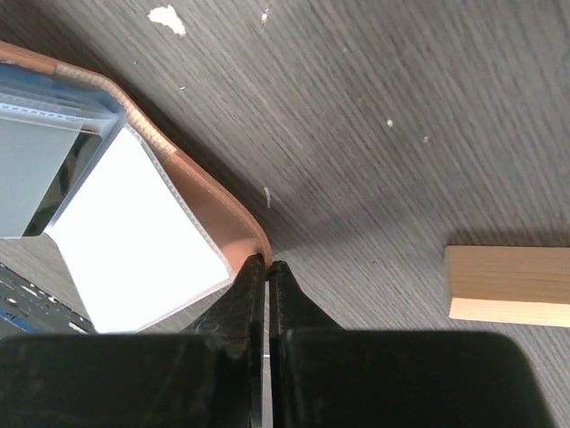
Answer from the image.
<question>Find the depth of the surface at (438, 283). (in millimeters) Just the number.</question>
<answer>153</answer>
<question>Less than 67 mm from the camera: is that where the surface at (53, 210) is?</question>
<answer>no</answer>
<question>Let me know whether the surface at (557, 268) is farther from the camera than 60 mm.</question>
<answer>yes</answer>
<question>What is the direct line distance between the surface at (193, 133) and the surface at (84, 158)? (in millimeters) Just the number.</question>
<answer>40</answer>
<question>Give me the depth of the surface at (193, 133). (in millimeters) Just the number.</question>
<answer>127</answer>
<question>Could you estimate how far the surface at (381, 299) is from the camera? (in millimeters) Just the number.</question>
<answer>168</answer>
